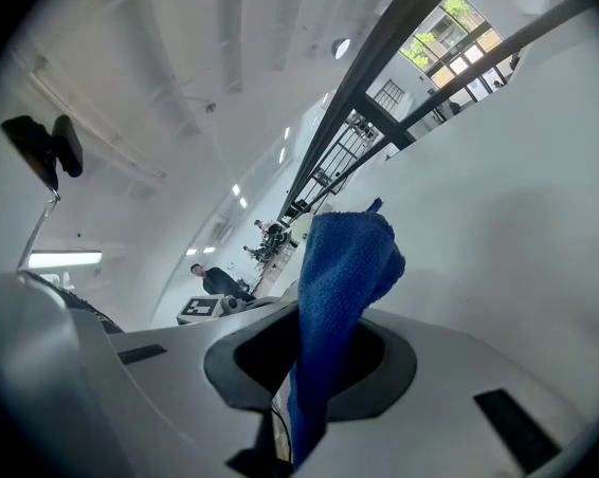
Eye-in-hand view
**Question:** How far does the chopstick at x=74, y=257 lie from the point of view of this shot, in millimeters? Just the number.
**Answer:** not in frame

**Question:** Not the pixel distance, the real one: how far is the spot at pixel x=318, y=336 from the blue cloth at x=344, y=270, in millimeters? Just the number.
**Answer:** 39

